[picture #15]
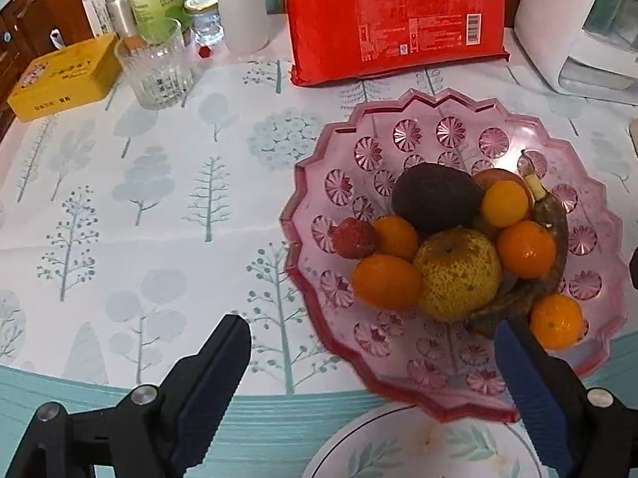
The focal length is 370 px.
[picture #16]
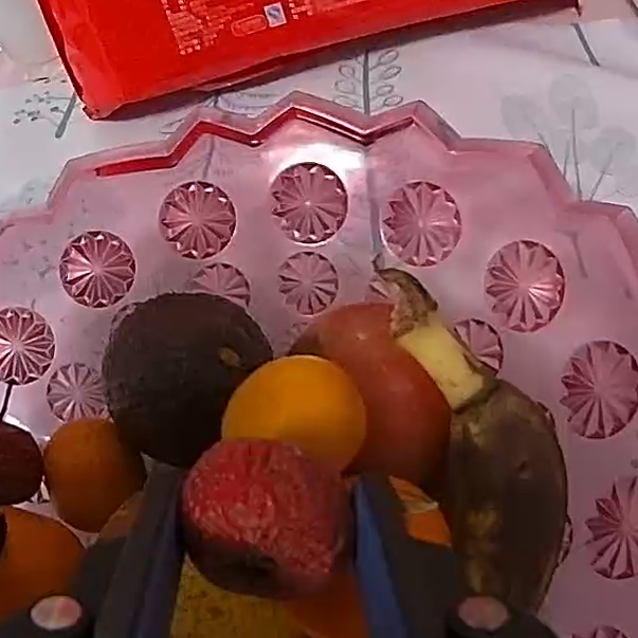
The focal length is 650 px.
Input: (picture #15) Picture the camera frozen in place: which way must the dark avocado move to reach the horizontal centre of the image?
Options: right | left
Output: left
